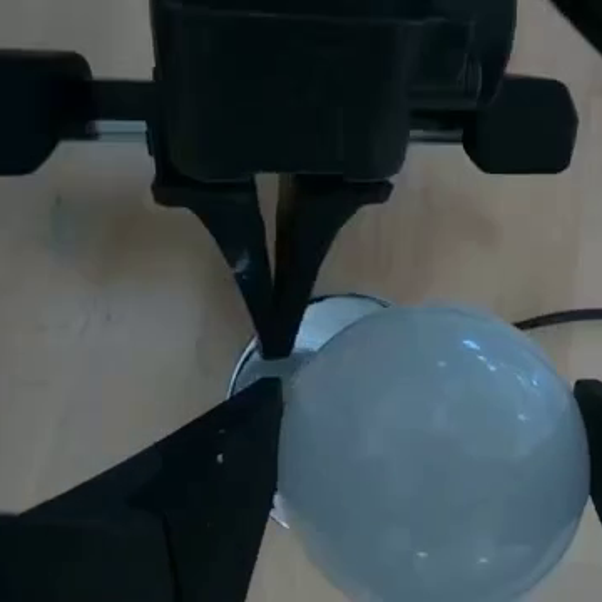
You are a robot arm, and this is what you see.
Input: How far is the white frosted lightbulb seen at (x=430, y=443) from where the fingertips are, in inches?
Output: 0.7 in
